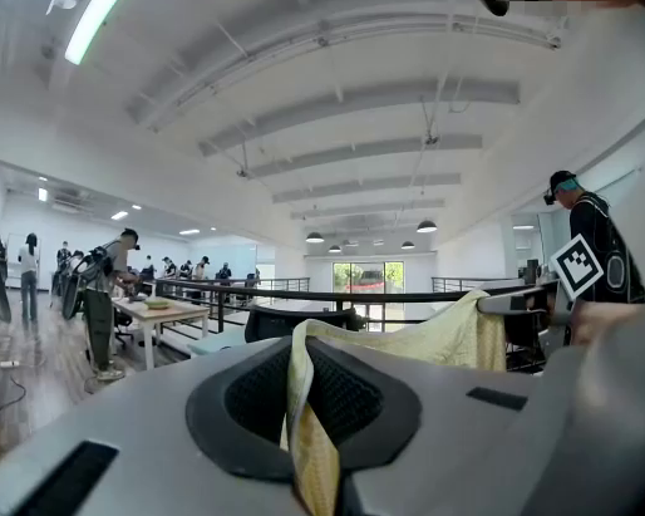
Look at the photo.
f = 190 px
What's the depth to the surface at (387, 202) in m? Round it.
Answer:
The surface at (387, 202) has a depth from the camera of 6.3 m.
Which has the lower depth value, the surface at (439, 204) or the surface at (190, 124)?
Answer:
In the comparison between the surface at (439, 204) and the surface at (190, 124), the closer to the camera is the surface at (190, 124).
Measure the surface at (387, 202) to the surface at (190, 124), straight line. Report lengths in m. Round it.
Answer:
Measured in 3D, the distance from the surface at (387, 202) to the surface at (190, 124) is 6.0 m.
Distance from the surface at (439, 204) to the surface at (254, 230) in m? Round it.
Answer:
Measured point to point, the surface at (254, 230) and the surface at (439, 204) are 6.1 m apart.
Determine whether the surface at (177, 240) is positioned farther from the camera than the surface at (298, 168). Return a boolean.
Answer:
True
